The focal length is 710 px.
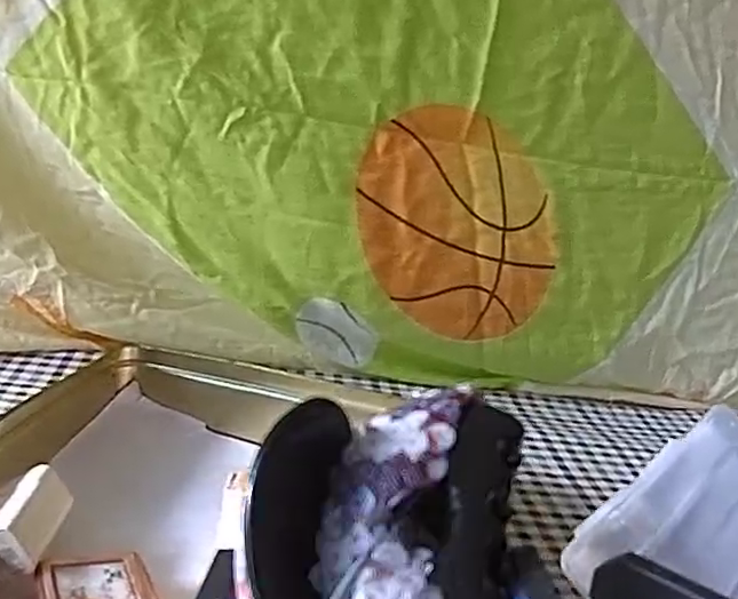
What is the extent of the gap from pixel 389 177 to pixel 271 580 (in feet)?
1.245

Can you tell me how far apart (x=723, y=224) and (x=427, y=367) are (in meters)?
0.273

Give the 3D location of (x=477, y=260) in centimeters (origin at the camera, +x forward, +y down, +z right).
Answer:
(47.9, -2.8, 7.5)

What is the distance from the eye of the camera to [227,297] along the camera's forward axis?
18.70 inches

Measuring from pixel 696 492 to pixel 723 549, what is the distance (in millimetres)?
17

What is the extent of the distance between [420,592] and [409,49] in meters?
0.395

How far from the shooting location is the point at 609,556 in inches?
5.46

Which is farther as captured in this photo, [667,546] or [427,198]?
[427,198]

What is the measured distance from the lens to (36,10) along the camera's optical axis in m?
0.374

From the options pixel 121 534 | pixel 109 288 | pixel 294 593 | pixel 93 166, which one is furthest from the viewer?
pixel 109 288

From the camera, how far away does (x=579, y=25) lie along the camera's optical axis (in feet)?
1.485

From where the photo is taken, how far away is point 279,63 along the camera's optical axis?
0.417m

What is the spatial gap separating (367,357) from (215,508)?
0.221m

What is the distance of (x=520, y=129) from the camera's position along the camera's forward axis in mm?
462

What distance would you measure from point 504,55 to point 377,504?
1.329 feet

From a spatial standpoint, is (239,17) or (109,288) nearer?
(239,17)

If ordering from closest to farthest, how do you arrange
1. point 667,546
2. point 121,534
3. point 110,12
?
point 667,546
point 121,534
point 110,12

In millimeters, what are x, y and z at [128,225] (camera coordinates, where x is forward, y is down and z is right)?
(442, -51, -158)

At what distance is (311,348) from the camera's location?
50.2cm

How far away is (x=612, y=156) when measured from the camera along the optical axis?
48.3 centimetres

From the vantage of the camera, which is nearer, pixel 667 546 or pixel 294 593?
pixel 294 593

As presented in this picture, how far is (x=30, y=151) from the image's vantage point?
0.414m

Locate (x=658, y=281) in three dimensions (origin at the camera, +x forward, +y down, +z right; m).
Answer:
(0.520, -0.018, 0.228)
